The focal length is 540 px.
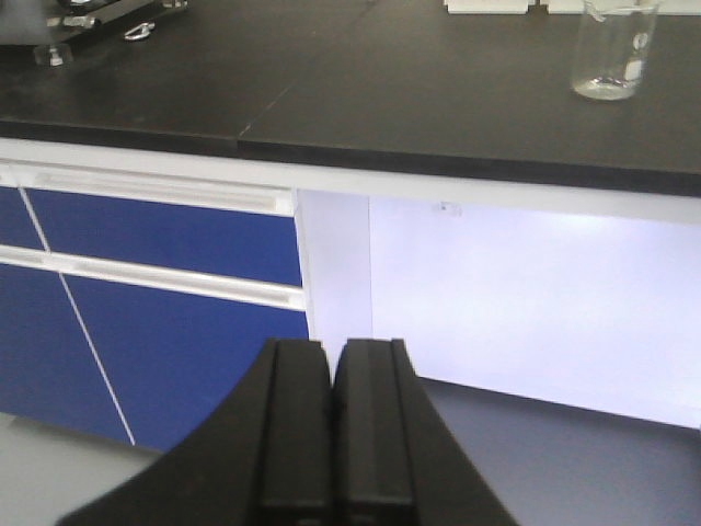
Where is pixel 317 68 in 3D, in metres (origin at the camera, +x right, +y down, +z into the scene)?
(-0.028, -0.227, 0.730)

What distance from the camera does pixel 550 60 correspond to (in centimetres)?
69.5

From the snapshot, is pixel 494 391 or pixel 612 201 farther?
pixel 494 391

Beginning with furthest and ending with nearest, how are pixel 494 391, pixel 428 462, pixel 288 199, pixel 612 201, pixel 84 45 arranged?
pixel 494 391 > pixel 84 45 > pixel 288 199 > pixel 612 201 > pixel 428 462

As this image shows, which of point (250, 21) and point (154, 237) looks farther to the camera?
point (250, 21)

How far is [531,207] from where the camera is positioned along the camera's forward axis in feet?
1.647

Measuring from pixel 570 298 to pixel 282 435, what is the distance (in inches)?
39.36

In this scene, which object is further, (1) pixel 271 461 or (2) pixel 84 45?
(2) pixel 84 45

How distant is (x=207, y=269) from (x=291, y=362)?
2.099ft

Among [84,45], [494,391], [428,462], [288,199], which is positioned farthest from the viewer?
[494,391]

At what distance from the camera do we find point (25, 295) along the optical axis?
34.17 inches

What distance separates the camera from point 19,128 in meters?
0.661

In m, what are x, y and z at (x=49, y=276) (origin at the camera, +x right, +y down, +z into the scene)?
(-0.435, 0.059, 0.826)

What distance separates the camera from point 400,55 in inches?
29.67

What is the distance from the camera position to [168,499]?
6.6cm

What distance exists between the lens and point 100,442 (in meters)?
1.119

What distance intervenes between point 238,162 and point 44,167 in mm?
291

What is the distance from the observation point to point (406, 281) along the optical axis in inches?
42.61

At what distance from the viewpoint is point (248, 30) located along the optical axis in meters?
0.935

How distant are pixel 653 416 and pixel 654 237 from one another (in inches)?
16.25

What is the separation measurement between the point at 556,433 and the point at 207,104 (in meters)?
0.906

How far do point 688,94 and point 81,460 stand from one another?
1173 mm

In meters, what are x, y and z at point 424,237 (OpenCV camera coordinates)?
(0.166, -0.001, 1.036)
